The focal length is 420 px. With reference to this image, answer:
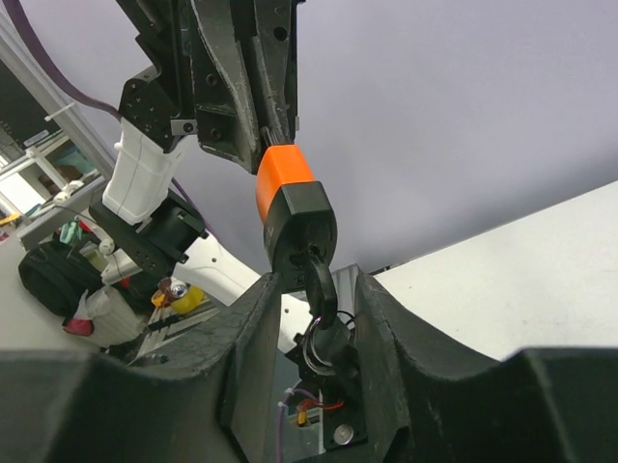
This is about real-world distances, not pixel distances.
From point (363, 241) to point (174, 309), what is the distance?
540mm

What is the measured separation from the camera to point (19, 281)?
2.434m

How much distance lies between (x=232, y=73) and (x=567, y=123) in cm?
70.6

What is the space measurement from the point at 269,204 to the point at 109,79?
0.641m

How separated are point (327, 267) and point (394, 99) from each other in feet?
1.963

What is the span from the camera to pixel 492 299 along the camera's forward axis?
0.653 metres

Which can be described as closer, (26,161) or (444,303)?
(444,303)

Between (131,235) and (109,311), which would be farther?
(109,311)

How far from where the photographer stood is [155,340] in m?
1.052

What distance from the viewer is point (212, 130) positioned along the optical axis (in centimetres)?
24.6

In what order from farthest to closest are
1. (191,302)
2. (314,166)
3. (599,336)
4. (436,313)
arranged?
1. (191,302)
2. (314,166)
3. (436,313)
4. (599,336)

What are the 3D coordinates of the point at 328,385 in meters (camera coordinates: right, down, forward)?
(0.030, 0.230, 0.625)

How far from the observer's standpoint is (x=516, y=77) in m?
0.668

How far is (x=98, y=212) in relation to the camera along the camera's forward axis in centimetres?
51.7

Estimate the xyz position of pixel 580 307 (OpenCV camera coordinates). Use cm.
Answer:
(38.2, 10.6, 56.9)

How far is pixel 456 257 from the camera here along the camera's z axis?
2.523 feet

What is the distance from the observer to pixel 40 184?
8.965 ft

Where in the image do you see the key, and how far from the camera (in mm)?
(319, 282), 152 mm
